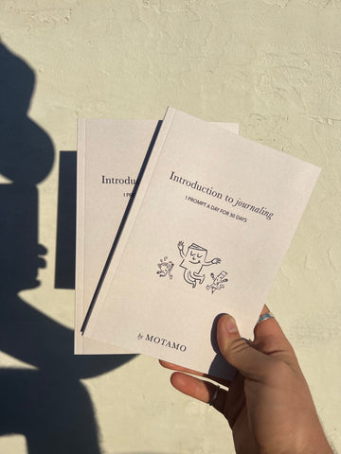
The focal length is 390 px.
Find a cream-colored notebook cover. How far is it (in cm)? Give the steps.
Location: (200, 242)
Edges: (141, 352), (253, 142)
Apparent size = √((253 - 141)² + (352 - 142)²) = 238 px
Real size ≈ 20.6 cm
Depth = focal length · real size / apparent size = 390 · 20.6 / 238 = 33.8 cm
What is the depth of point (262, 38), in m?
0.432
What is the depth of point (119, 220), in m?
0.349
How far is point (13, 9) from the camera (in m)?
0.430
